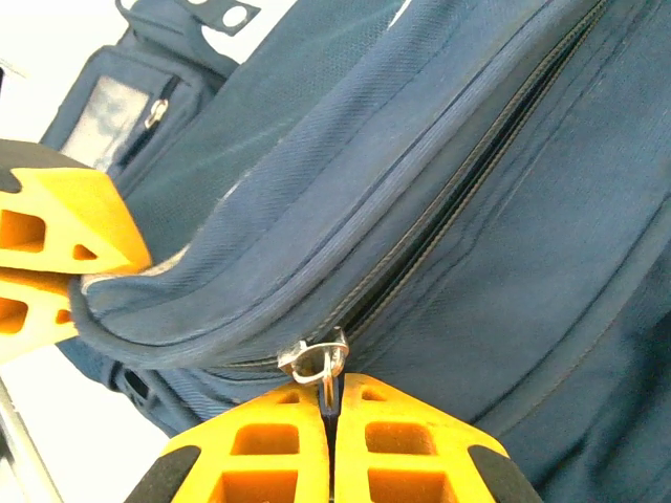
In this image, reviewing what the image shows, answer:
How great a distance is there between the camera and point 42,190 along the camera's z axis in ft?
0.336

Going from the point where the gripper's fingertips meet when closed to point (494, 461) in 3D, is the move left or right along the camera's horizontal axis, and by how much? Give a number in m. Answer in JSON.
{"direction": "right", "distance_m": 0.023}

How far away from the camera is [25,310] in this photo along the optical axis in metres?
0.116

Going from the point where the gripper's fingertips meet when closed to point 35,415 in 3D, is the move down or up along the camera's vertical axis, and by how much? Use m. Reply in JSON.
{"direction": "down", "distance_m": 0.105}

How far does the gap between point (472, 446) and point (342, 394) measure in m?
0.027

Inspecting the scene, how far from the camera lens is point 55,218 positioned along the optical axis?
10.5 centimetres

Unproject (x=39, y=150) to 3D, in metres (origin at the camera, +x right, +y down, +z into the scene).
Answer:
(-0.091, -0.031, 0.127)

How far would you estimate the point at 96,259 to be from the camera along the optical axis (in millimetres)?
111

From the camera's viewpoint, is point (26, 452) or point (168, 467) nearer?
point (168, 467)

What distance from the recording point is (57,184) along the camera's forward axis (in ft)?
0.351

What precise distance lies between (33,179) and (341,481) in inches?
3.98

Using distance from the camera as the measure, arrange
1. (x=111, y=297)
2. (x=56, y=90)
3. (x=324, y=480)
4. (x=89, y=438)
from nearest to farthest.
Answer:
(x=324, y=480) → (x=111, y=297) → (x=89, y=438) → (x=56, y=90)

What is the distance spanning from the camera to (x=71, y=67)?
483 mm

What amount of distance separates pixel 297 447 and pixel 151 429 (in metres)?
0.262

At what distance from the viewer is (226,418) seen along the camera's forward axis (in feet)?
0.236

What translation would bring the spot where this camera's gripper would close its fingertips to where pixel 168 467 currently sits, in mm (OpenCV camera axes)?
(-24, -3, -36)

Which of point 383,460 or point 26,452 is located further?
point 26,452

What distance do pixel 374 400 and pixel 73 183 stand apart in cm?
9.8

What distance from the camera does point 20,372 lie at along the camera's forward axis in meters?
0.366

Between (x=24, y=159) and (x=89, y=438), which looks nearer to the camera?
(x=24, y=159)

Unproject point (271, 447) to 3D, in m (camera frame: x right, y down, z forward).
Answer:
(-0.011, 0.035, 0.073)

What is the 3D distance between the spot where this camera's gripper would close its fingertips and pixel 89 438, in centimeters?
30.2

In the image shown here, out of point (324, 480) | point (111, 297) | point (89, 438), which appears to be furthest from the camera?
point (89, 438)

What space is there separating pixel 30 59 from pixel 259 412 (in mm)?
666

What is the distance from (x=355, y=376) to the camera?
0.296ft

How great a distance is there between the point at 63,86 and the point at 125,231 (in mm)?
474

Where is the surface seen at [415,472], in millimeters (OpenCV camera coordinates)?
(12, 32, 59)
